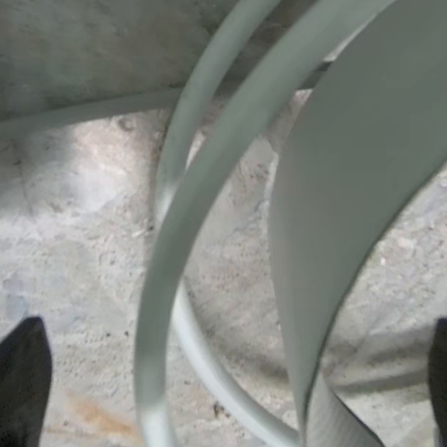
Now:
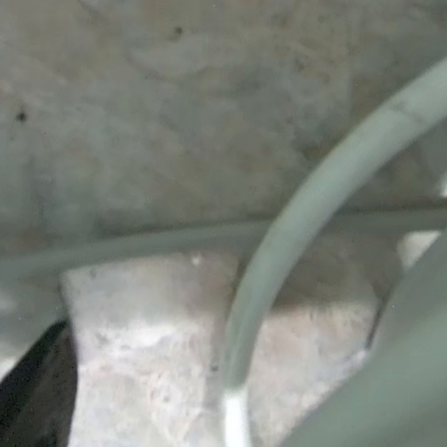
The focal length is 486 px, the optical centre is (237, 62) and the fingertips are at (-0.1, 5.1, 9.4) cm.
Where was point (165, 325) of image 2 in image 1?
[108, 190]
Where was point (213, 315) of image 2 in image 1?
[146, 177]
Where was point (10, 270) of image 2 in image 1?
out of view
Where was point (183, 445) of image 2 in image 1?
[129, 306]
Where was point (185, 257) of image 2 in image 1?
[120, 125]
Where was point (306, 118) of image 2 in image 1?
[207, 1]
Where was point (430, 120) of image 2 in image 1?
out of view
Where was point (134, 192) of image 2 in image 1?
[77, 70]
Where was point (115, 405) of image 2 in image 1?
[69, 272]
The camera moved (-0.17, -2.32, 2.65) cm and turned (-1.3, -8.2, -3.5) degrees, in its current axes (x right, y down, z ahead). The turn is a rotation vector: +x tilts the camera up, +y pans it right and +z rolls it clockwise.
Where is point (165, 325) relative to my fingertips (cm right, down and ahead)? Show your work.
Match in image 1: (108, 190)
Lens distortion: small
Without the rotation = (108, 190) rotated by (1.3, 8.2, 3.5) degrees = (174, 169)
Shift in y = 169 - 325 = -156 px
Pixels from centre = 169 - 62 = 107 px
Depth = (focal length × move down - pixels from centre × move ahead) / shift = (486 × (-2.32) - 107 × 2.65) / (-156) = (-1127.52 - 283.55) / (-156) = -1411.07 / (-156) = 9.0 cm
Right of the camera ≈ -1.3 cm
Down from the camera ≈ 4.6 cm
Offset = (right, down, depth) - fingertips = (-1.3, 4.6, 9.0) - (-0.1, 5.1, 9.4) = (-1.2, -0.5, -0.4) cm
Between the fingers? yes
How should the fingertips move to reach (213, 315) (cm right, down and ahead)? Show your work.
Match in image 1: (146, 177)
Lens distortion: small
Without the rotation = (146, 177) rotated by (1.3, 8.2, 3.5) degrees = (210, 160)
Shift in y = 160 - 315 = -155 px
Pixels from centre = 160 - 62 = 98 px
Depth = (focal length × move down - pixels from centre × move ahead) / shift = (486 × (-2.32) - 98 × 2.65) / (-155) = (-1127.52 - 259.7) / (-155) = -1387.22 / (-155) = 8.9 cm
Right of the camera ≈ -0.5 cm
Down from the camera ≈ 4.4 cm
Offset = (right, down, depth) - fingertips = (-0.5, 4.4, 8.9) - (-0.1, 5.1, 9.4) = (-0.4, -0.7, -0.5) cm
Between the fingers? yes
